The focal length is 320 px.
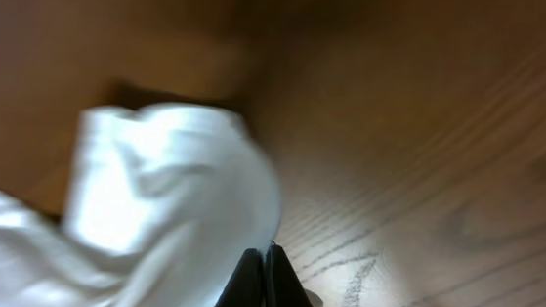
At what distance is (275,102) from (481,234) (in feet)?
0.580

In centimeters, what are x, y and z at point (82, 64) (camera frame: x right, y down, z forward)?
(-15.3, -7.2, 24.9)

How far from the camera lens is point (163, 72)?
24.2cm

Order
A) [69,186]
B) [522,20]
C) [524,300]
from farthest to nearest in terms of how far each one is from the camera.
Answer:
[69,186] > [524,300] > [522,20]

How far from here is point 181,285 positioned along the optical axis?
26.1cm

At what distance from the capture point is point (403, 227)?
23.7 cm

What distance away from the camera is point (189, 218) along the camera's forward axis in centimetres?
25.2

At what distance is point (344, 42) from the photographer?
223mm

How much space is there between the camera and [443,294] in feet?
0.792

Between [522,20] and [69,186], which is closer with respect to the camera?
[522,20]

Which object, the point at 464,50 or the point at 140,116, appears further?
the point at 140,116

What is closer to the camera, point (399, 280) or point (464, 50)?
point (464, 50)

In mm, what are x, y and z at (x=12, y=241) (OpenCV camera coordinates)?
(-237, 80, 278)

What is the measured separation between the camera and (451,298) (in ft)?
0.791

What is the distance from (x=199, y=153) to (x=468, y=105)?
0.195 metres

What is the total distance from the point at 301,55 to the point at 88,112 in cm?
17.7

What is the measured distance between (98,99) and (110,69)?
26mm

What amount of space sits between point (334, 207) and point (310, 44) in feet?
0.397

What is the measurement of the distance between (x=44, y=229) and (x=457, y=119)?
34.9 cm

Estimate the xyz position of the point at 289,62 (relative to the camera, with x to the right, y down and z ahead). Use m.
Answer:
(0.012, -0.066, 0.229)

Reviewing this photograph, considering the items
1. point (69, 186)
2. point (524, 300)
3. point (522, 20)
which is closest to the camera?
point (522, 20)

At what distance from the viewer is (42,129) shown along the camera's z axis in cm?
26.2

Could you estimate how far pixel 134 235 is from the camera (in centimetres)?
25.3
